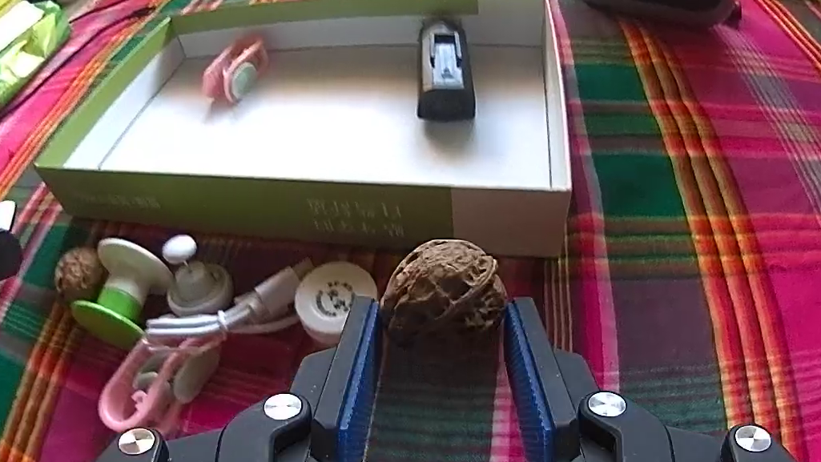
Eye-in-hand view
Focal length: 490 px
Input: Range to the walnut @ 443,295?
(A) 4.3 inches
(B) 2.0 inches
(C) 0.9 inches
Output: (A)
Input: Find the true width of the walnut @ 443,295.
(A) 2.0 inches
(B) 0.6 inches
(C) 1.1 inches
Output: (C)
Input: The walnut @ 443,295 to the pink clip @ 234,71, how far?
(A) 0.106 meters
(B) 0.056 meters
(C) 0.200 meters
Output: (C)
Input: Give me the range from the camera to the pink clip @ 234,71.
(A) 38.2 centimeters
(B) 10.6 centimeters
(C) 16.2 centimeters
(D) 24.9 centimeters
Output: (D)
